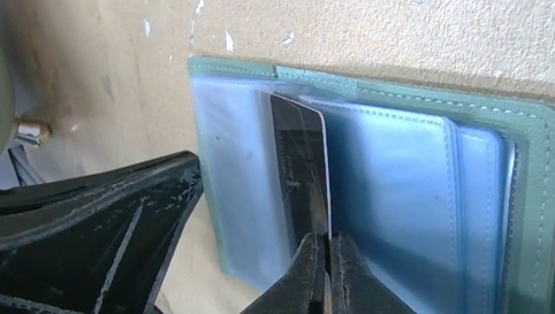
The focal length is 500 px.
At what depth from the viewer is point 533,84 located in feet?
0.338

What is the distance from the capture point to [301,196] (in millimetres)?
172

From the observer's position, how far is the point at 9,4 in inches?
17.67

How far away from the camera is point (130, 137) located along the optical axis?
31.6cm

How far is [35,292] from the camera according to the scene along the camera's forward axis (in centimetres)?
19.1

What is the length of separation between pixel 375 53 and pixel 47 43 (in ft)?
1.074

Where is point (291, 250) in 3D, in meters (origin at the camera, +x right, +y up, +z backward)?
(0.006, -0.035, -0.188)

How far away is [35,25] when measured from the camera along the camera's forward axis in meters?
0.410

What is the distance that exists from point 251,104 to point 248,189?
36mm

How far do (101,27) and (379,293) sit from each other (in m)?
0.255

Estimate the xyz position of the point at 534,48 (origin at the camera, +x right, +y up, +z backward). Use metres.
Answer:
(0.054, 0.023, -0.101)

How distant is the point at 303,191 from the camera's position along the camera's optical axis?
0.170m

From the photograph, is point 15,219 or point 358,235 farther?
point 15,219

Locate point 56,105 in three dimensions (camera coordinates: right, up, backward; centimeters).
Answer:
(-17.9, 4.2, -43.5)

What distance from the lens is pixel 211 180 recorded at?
225 mm

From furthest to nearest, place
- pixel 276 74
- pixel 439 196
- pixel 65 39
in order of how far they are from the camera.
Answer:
pixel 65 39 → pixel 276 74 → pixel 439 196

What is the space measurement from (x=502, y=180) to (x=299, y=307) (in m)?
0.056

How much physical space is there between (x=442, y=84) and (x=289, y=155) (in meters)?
0.063

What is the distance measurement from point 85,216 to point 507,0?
162 mm

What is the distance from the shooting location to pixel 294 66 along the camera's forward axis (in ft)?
0.551

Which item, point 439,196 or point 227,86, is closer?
point 439,196

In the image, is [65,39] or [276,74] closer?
[276,74]

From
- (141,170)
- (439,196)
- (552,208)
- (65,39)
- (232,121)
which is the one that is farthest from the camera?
(65,39)
